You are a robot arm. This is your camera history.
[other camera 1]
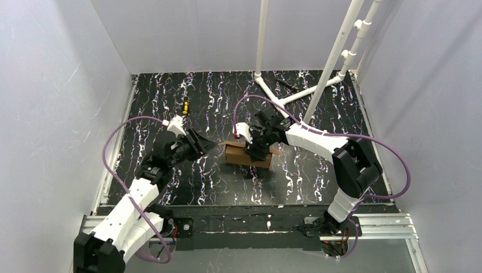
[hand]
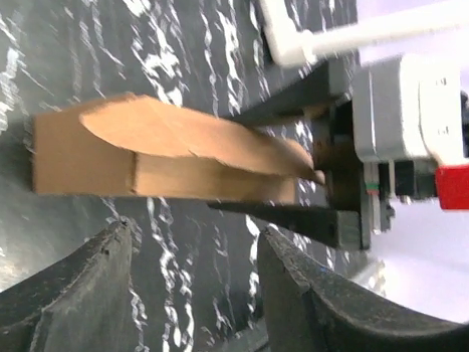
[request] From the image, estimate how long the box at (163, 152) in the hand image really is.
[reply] 190 mm.
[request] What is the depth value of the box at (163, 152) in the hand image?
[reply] 212 mm.
